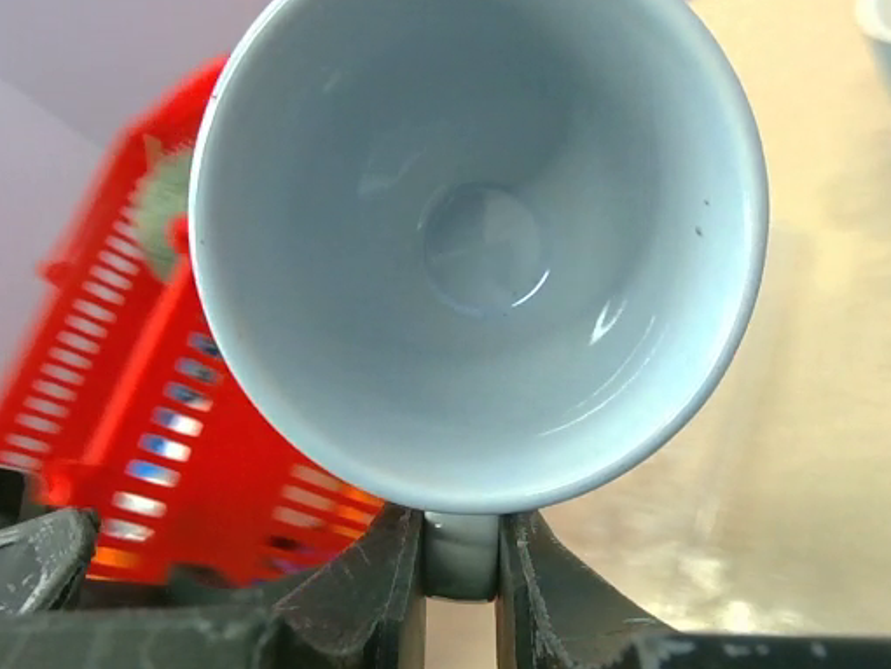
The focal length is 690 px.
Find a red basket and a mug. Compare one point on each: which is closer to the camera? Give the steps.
Red basket: at (123, 406), depth ≈ 35.3 cm
Mug: at (479, 205), depth ≈ 14.6 cm
Compare the depths: 14.6 < 35.3
Answer: mug
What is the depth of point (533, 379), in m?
0.139
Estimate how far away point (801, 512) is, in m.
0.338
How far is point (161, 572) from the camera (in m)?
0.390
